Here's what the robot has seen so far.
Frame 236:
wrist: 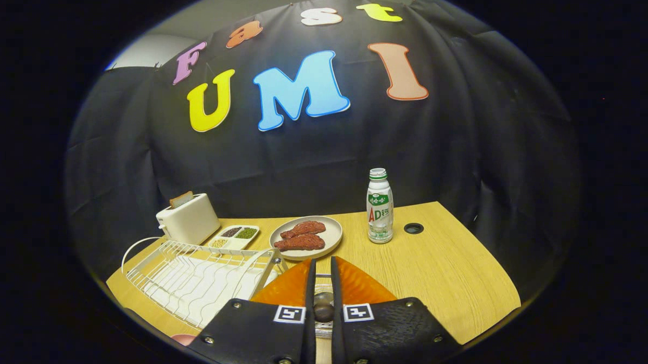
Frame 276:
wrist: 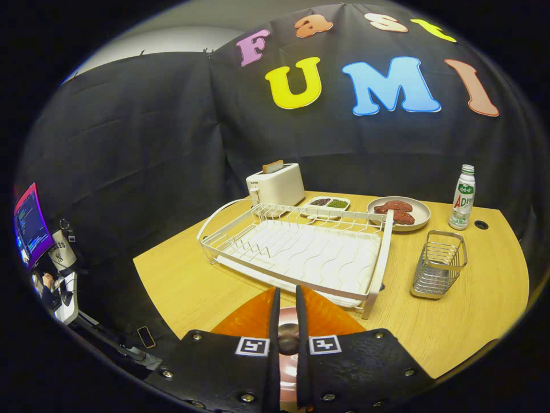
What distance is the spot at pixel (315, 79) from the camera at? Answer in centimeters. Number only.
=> 61.8
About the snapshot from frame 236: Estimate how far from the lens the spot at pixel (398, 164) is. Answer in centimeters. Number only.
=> 54.9
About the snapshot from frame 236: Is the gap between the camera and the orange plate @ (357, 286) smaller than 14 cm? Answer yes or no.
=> Yes.
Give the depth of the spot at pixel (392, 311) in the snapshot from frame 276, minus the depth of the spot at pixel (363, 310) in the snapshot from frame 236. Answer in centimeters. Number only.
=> 14.7
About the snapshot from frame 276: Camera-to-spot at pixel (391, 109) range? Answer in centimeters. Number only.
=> 49.5
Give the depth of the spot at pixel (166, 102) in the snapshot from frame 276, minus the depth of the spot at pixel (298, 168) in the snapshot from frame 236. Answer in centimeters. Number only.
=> 11.5
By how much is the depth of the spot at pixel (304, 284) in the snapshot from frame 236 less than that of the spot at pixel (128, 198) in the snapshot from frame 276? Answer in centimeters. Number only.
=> 63.2
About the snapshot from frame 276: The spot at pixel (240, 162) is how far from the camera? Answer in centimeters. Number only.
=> 107.4
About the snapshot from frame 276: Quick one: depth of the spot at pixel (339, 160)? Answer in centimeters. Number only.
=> 73.7
